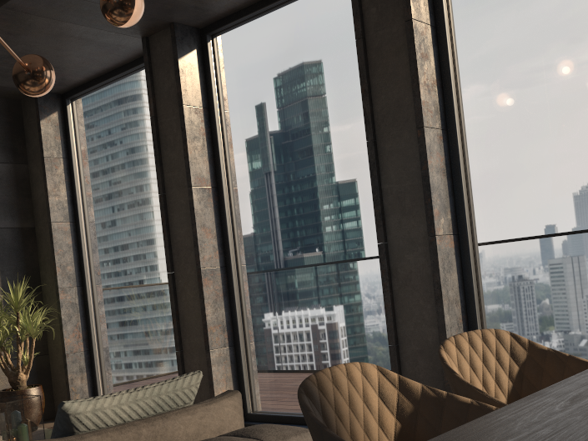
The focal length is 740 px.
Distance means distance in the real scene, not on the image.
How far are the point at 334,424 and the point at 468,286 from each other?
2.86 metres

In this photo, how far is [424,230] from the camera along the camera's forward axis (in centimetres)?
419

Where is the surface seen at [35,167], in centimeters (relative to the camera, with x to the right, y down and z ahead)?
(-240, -49, 678)

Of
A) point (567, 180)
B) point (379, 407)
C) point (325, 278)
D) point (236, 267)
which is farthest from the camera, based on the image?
point (236, 267)

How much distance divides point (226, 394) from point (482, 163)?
2428 millimetres

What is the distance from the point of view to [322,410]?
154 centimetres

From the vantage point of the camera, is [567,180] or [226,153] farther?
[226,153]

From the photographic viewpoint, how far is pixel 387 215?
4.35 m

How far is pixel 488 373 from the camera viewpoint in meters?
2.15

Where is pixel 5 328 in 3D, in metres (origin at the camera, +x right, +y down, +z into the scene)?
(-2.34, 0.87, 5.79)

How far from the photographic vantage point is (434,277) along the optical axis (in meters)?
4.12

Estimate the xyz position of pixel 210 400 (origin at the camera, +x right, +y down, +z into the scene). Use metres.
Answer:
(-0.27, 0.59, 2.35)

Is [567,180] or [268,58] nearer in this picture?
[567,180]

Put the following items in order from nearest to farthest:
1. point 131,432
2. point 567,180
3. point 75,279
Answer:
point 131,432 → point 567,180 → point 75,279

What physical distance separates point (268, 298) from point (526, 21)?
8.06ft

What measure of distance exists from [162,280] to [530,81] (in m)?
3.30

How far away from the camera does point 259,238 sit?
5.35 m

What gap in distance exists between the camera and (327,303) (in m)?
4.96

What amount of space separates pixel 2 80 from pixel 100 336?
2390mm

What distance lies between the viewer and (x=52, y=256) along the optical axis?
659cm

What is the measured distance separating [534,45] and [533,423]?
10.7 ft

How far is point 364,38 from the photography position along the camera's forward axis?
4433 millimetres

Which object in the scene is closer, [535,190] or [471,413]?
[471,413]
